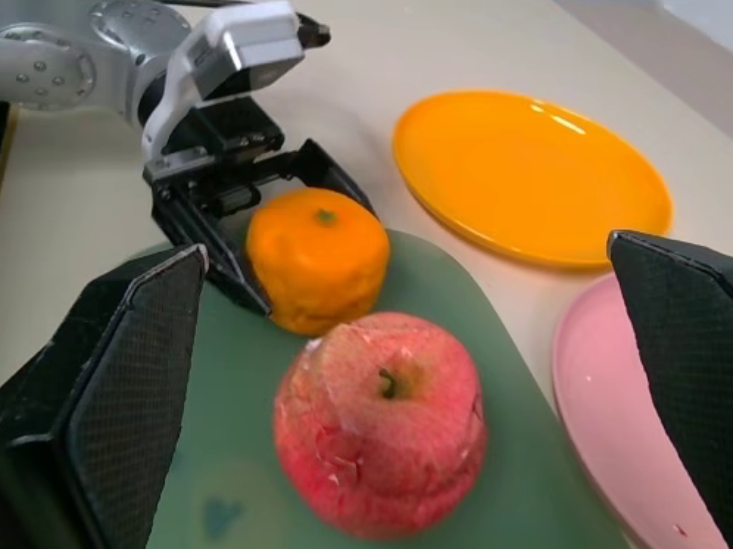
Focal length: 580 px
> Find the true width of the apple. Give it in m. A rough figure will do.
0.08 m.
